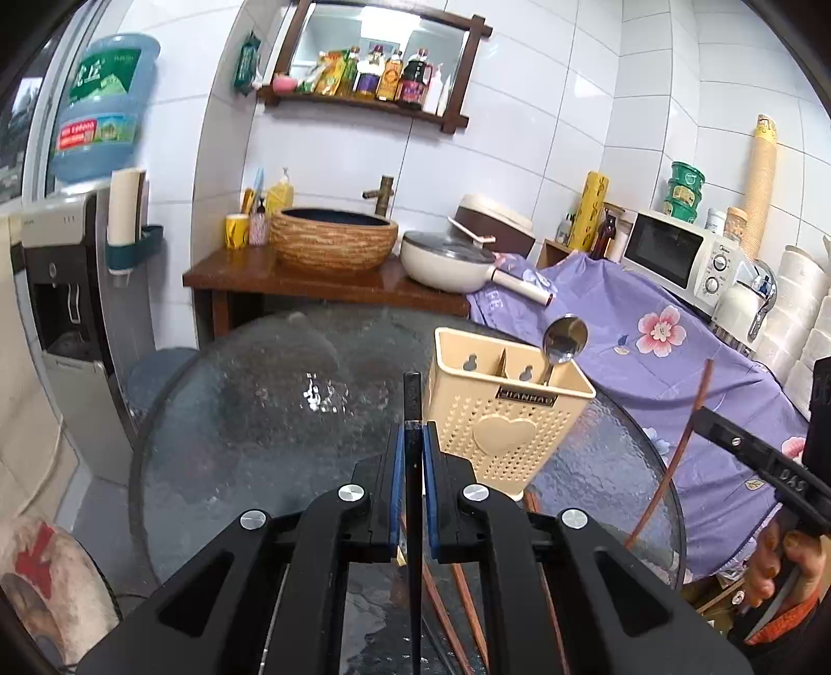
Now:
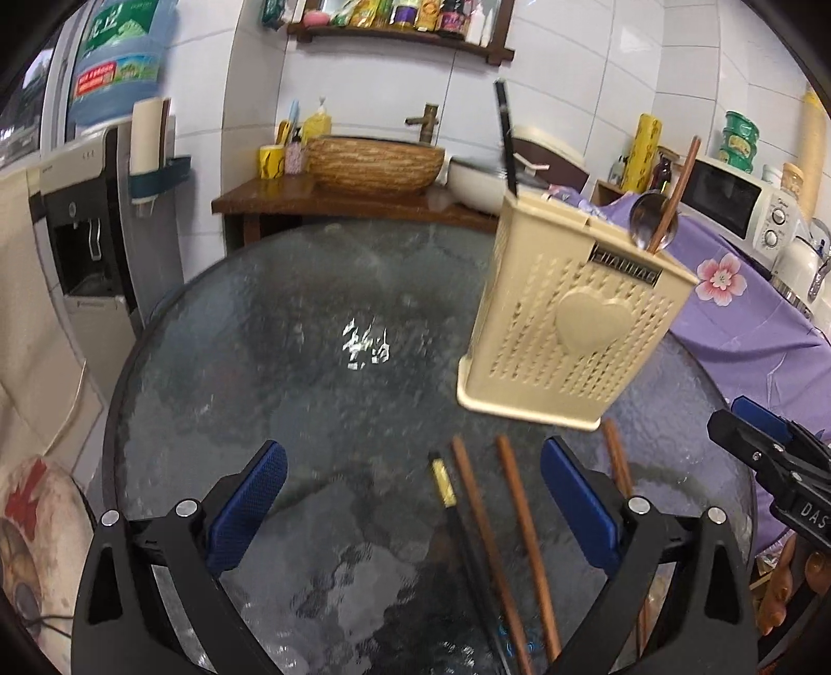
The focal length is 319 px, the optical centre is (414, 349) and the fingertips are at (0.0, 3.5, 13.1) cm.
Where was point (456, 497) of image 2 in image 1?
[406, 558]
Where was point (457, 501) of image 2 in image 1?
[407, 561]
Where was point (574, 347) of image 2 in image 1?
[490, 450]
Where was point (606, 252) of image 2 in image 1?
[509, 390]
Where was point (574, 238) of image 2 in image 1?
[483, 384]
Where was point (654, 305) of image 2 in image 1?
[554, 417]
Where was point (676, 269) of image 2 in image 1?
[570, 391]
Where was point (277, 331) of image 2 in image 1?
[247, 410]
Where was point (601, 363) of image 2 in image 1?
[514, 457]
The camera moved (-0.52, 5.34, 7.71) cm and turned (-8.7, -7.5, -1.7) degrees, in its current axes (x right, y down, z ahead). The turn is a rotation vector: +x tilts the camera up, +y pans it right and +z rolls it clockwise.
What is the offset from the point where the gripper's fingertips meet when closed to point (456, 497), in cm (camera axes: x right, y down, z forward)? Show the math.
In image 1: (406, 558)
Lens distortion: too large to triangulate
Depth: about 18.6 cm
Right of the camera: about 2.6 cm
Down from the camera: about 9.4 cm
Offset = (right, down, depth) - fingertips = (2.6, 9.4, 18.6) - (0.0, 3.5, 13.1) = (2.6, 5.9, 5.5) cm
Between the fingers? no
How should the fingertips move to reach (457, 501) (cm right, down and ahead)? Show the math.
In image 1: (407, 561)
Lens distortion: too large to triangulate
Depth: about 18.4 cm
Right of the camera: about 2.7 cm
Down from the camera: about 9.6 cm
Offset = (right, down, depth) - fingertips = (2.7, 9.6, 18.4) - (0.0, 3.5, 13.1) = (2.7, 6.1, 5.3) cm
Between the fingers? no
